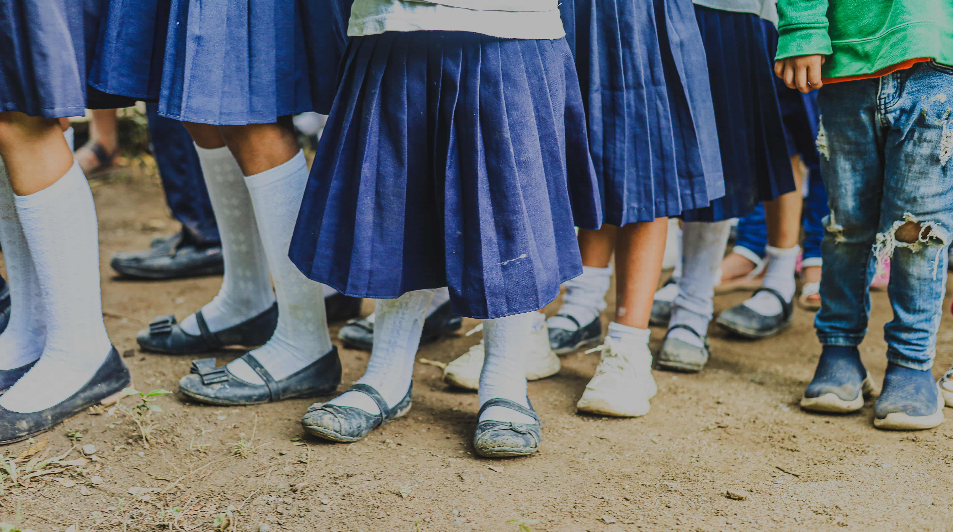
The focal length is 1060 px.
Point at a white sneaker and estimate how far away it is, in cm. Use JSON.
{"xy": [532, 363], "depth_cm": 167.2}
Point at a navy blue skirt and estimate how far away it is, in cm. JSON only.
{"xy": [450, 171], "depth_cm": 130.6}
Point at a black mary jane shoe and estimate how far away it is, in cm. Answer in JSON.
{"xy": [259, 394], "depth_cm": 153.2}
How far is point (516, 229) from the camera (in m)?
1.309
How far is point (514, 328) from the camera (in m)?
1.430
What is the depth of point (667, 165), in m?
1.505
